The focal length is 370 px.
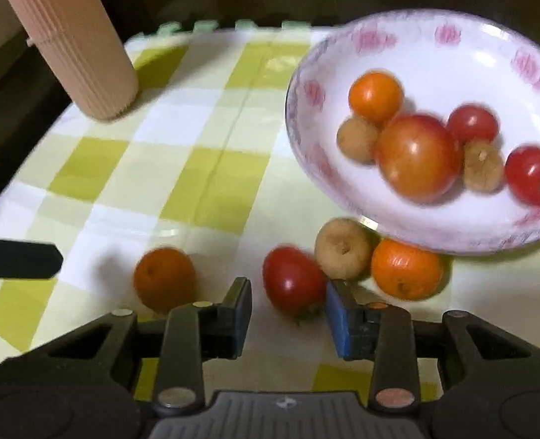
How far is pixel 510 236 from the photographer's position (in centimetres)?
13.9

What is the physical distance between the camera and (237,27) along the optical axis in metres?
0.311

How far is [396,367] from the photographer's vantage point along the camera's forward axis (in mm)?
68

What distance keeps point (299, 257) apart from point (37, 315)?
0.178 m

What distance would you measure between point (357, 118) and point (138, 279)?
0.468ft

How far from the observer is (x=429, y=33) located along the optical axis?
0.738 ft

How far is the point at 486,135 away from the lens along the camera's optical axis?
0.172 metres

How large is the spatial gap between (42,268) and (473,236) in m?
0.200

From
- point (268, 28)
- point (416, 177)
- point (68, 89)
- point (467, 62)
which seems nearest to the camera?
point (416, 177)

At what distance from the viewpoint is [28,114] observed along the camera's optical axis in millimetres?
311

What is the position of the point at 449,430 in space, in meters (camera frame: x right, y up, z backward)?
(0.028, -0.034, -0.047)

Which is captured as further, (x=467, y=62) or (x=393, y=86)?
(x=467, y=62)

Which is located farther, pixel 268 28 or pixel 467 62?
pixel 268 28

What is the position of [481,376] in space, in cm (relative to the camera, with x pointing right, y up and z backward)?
(4.0, -3.1, -5.9)

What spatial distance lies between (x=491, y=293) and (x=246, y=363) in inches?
4.96

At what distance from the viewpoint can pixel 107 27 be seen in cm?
23.2

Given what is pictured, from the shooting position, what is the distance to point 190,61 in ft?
0.983
